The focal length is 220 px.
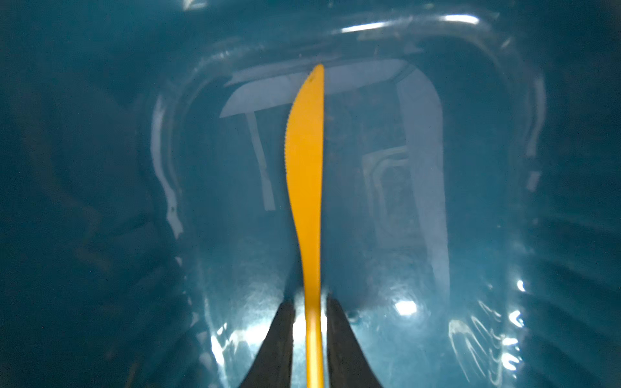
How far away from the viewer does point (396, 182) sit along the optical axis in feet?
0.276

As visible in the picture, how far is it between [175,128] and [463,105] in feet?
0.339

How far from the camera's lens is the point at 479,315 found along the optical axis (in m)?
0.093

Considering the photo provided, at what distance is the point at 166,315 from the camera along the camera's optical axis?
0.272ft

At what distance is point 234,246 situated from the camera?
89mm

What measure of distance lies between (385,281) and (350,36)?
8.9 cm

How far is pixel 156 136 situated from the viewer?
3.06 inches

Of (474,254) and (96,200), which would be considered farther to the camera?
(474,254)

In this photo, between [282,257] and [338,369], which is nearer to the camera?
[338,369]

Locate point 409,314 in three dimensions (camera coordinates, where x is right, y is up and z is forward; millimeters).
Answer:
(45, -51, 95)

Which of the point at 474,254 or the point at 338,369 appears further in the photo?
the point at 474,254

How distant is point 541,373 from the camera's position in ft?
0.286

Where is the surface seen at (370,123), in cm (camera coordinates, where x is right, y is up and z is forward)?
(2.4, 2.2, 8.0)

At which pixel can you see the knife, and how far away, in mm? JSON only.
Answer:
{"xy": [306, 161], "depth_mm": 80}

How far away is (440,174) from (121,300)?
117mm

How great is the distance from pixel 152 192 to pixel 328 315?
0.257ft

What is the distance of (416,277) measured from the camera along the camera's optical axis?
0.092 meters

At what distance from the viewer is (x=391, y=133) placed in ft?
0.265
